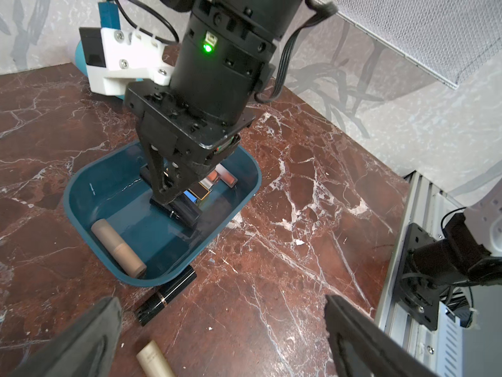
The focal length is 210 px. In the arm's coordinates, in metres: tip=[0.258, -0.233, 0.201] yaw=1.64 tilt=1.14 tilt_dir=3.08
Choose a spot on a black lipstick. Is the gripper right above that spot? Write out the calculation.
Black lipstick: at (165, 299)
Spot straight below the gripper: (174, 338)
Gap right in the picture ≈ -0.017 m
Gap up in the picture ≈ 0.035 m
Picture right, in the arm's axes = (cos(yaw), sin(yaw)) = (cos(1.64), sin(1.64)) = (-0.069, 0.998)
Picture up, in the arm's axes = (-sin(yaw), cos(yaw)) = (-0.998, -0.069)
Move = gap right × picture right + gap up × picture up = -0.017 × (-0.069, 0.998) + 0.035 × (-0.998, -0.069) = (-0.034, -0.019) m
New position = tip + move = (0.258, -0.233) + (-0.034, -0.019) = (0.224, -0.252) m
Length of the move = √((-0.034)² + (-0.019)²) = 0.039 m
Lined up (within 0.02 m)? 0.039 ≥ 0.02, so no
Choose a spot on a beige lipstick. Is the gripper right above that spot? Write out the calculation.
Beige lipstick: at (154, 358)
Spot straight below the gripper: (174, 338)
Gap right in the picture ≈ -0.020 m
Gap up in the picture ≈ -0.018 m
Picture right, in the arm's axes = (cos(yaw), sin(yaw)) = (cos(1.64), sin(1.64)) = (-0.069, 0.998)
Picture up, in the arm's axes = (-sin(yaw), cos(yaw)) = (-0.998, -0.069)
Move = gap right × picture right + gap up × picture up = -0.020 × (-0.069, 0.998) + (-0.018) × (-0.998, -0.069) = (0.019, -0.019) m
New position = tip + move = (0.258, -0.233) + (0.019, -0.019) = (0.277, -0.252) m
Length of the move = √(0.019² + (-0.019)²) = 0.027 m
Lined up (within 0.02 m)? 0.027 ≥ 0.02, so no
